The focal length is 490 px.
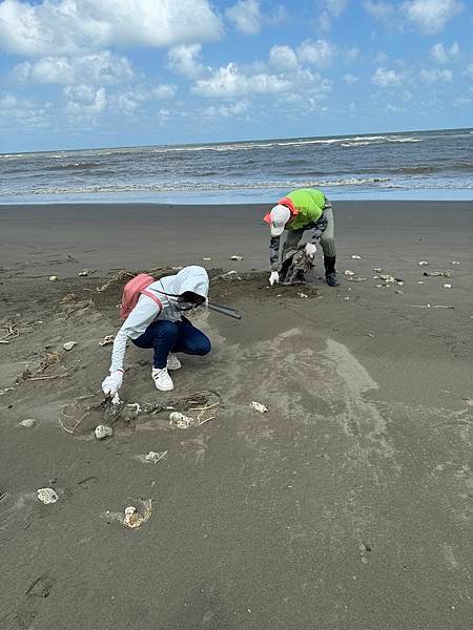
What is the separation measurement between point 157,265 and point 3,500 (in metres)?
5.42

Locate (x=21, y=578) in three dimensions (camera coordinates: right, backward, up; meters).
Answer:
(-0.99, -2.25, -1.21)

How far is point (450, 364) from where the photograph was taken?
4102mm

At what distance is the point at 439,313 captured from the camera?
5.19 meters

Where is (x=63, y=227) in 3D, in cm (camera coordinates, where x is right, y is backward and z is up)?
(-423, -1198, 215)

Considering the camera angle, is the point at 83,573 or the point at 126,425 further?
the point at 126,425

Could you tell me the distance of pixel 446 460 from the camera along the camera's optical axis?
2.91 metres

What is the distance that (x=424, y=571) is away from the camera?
2195mm

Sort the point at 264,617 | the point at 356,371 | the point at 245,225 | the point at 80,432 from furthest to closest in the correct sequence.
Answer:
the point at 245,225, the point at 356,371, the point at 80,432, the point at 264,617

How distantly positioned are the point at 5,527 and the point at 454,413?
2.87 metres

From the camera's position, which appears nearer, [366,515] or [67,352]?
[366,515]

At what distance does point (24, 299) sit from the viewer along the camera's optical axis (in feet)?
20.8

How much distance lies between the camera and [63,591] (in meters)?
2.18

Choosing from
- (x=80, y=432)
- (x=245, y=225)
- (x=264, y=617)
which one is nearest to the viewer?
(x=264, y=617)

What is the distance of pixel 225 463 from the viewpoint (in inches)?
118

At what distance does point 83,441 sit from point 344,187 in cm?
1589

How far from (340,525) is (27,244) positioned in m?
9.56

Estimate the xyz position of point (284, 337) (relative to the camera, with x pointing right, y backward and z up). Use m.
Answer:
(0.46, -4.74, -0.22)

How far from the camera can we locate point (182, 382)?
400 cm

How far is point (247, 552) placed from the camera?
7.66ft

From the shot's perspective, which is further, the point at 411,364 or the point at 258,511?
the point at 411,364

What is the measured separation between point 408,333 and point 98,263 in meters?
5.41

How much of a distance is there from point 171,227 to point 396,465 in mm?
9165
